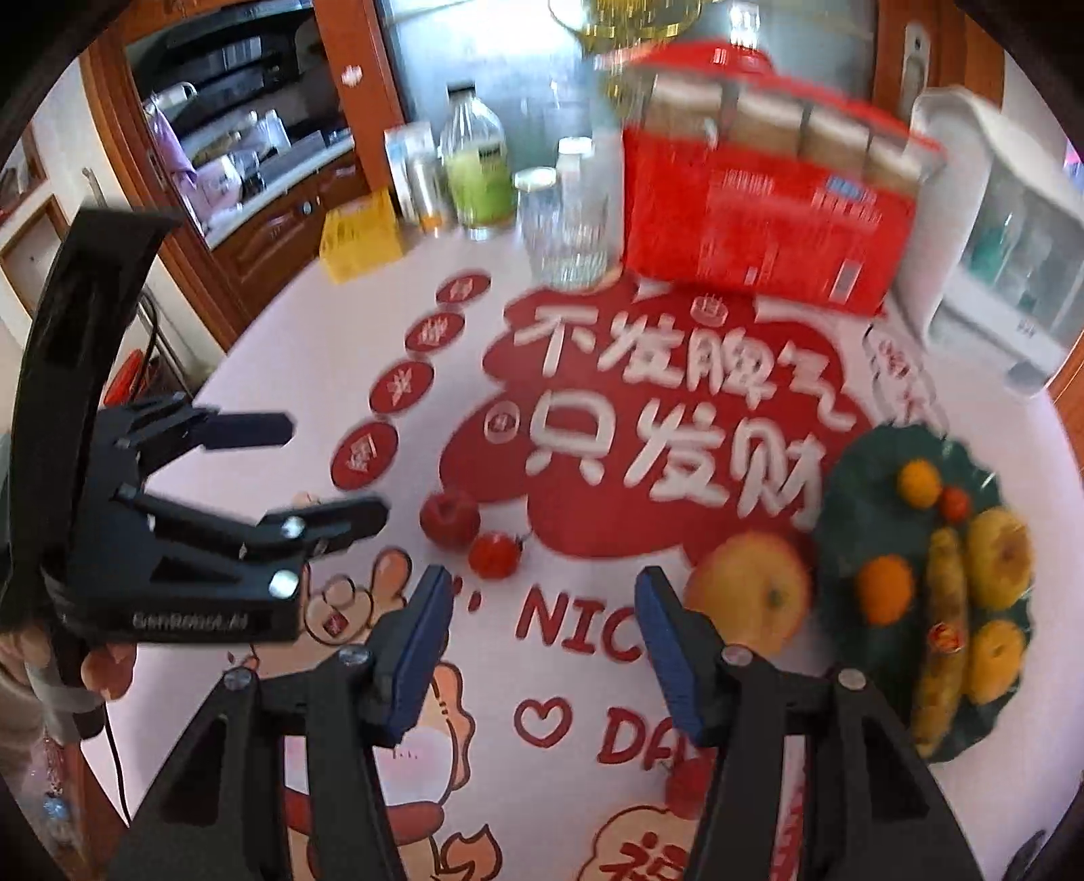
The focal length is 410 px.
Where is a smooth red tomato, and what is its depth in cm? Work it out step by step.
Pixel: (494, 555)
Edges: (469, 551), (519, 561)
Apparent size = sqrt((519 - 469)^2 + (561 - 551)^2) = 51 px
Actual size ≈ 2.7 cm
Distance from the camera = focal length * actual size / apparent size = 410 * 2.7 / 51 = 21.7 cm
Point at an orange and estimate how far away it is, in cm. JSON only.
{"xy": [886, 579], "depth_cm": 16.0}
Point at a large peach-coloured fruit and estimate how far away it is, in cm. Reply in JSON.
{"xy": [751, 585], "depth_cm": 15.5}
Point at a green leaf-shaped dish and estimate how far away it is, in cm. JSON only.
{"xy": [867, 521], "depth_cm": 20.4}
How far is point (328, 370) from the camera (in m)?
0.346
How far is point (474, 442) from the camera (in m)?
0.282
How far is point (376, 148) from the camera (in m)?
0.428
